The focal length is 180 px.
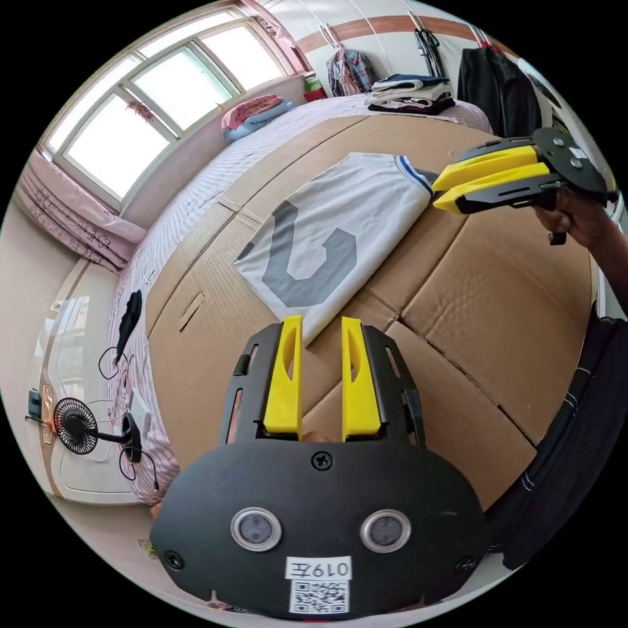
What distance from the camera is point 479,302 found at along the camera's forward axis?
16.0 cm

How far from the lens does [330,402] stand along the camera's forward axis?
196mm

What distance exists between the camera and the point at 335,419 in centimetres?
18.7

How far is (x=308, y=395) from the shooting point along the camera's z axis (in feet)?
0.681

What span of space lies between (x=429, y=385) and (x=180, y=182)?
97.65 inches

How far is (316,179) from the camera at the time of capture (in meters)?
0.289

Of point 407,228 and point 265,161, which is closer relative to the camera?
point 407,228

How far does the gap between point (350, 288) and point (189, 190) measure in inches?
68.11

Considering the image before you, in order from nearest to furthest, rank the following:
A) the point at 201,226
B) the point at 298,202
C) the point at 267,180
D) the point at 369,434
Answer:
the point at 369,434 < the point at 298,202 < the point at 267,180 < the point at 201,226

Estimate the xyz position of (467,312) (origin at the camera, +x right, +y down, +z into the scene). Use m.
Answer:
(0.168, -0.007, 0.164)

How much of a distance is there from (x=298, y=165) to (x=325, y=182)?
241 millimetres

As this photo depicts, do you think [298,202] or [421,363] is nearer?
[421,363]

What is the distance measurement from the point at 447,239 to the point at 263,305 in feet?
0.928

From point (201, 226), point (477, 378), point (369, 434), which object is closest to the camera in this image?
point (369, 434)

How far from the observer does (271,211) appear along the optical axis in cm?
36.9

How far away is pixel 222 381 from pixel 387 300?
0.893 feet

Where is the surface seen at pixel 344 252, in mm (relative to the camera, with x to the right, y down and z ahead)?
(36, -87, 233)

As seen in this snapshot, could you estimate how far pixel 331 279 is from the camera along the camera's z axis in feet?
0.750

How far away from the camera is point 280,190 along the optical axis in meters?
0.393

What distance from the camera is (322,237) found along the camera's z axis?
0.253 meters

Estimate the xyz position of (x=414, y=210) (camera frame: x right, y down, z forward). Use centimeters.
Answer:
(13.1, -14.4, 20.2)

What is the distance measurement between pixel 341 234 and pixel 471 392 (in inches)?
9.94

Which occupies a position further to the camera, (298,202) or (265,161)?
(265,161)
